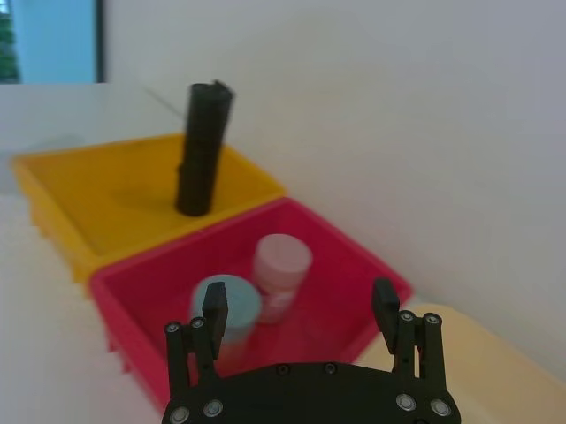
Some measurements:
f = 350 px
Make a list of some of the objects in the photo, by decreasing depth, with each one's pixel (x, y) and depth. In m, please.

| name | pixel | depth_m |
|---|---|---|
| yellow plastic bin | [100, 205] | 0.420 |
| red plastic bin | [331, 319] | 0.378 |
| black cylinder | [210, 104] | 0.364 |
| bottle with pink lid | [281, 261] | 0.310 |
| bottle with blue lid | [244, 301] | 0.261 |

